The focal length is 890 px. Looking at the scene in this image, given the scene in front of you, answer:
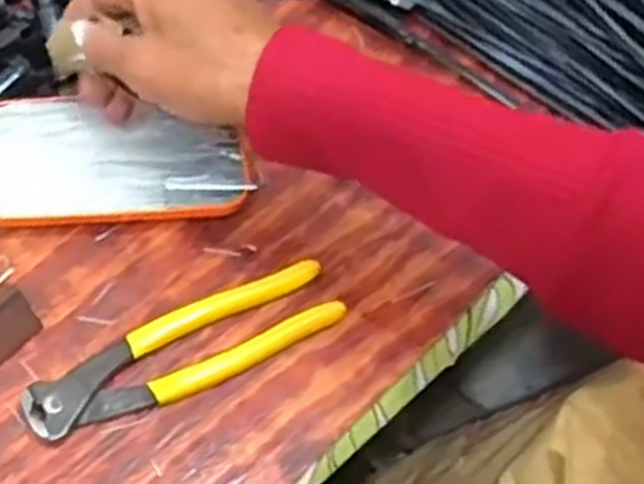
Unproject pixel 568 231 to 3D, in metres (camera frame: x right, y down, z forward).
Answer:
(0.090, -0.003, 0.390)

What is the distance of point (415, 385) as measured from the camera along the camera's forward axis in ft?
1.654

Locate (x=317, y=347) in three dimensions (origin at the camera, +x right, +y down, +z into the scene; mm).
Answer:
(-5, 54, 464)

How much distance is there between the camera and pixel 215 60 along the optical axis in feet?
1.302

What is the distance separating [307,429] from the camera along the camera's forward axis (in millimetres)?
443

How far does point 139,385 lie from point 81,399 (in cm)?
3.1

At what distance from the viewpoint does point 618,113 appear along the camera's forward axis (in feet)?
1.877

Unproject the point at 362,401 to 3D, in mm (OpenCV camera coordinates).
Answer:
(16, 79, 455)

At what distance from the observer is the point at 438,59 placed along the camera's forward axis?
572 millimetres

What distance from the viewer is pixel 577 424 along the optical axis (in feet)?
2.319

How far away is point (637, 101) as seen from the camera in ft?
1.897

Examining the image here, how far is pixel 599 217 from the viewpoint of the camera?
0.384 meters

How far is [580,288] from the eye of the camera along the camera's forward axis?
400mm
